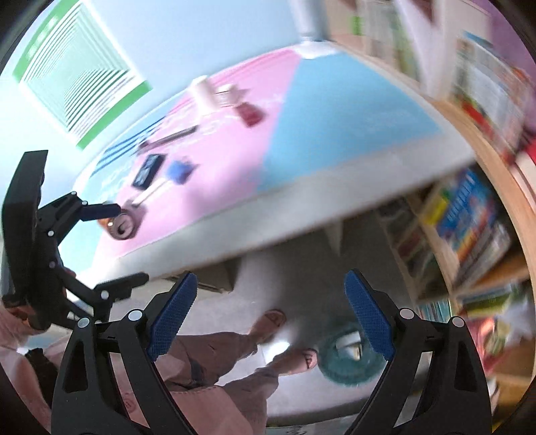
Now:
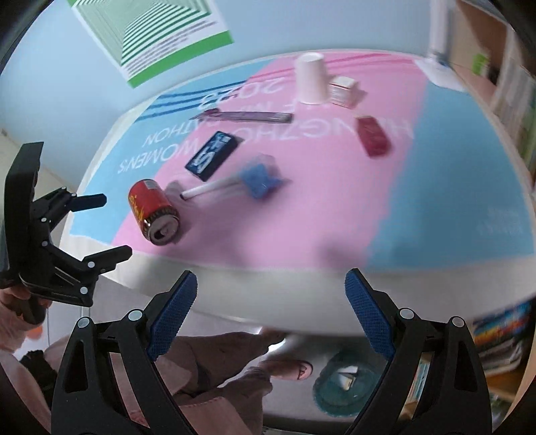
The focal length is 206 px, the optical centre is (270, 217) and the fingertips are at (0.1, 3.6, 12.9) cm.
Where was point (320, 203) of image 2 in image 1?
[219, 168]
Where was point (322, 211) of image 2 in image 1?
[221, 172]
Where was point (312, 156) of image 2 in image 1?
[211, 144]
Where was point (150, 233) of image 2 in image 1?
[114, 231]
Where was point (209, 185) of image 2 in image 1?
[149, 190]
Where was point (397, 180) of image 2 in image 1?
[271, 132]
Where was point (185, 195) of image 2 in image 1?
[134, 203]
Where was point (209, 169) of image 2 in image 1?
[147, 180]
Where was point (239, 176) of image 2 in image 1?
[167, 176]
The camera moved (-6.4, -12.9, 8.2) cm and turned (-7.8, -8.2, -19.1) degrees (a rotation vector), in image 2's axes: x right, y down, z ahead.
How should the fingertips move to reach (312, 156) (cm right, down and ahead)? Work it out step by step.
Same point in image 1: (211, 144)
Lens distortion: too large to triangulate
Estimated depth ≈ 28.5 cm
Right of the camera ≈ 6.1 cm
Down from the camera ≈ -8.9 cm
From the fingertips = (right, down, depth) - fingertips = (6.1, -8.9, 28.5) - (0.1, 3.6, 12.9) = (6.0, -12.5, 15.6) cm
Would the fingertips close on that exact spot? no
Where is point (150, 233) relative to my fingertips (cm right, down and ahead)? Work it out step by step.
Same point in image 1: (114, 231)
Lens distortion: too large to triangulate
Estimated depth ≈ 24.5 cm
Right of the camera ≈ -16.4 cm
Down from the camera ≈ 2.3 cm
From the fingertips = (right, down, depth) - fingertips = (-16.4, 2.3, 24.5) - (0.1, 3.6, 12.9) = (-16.5, -1.3, 11.6) cm
Would the fingertips close on that exact spot? no
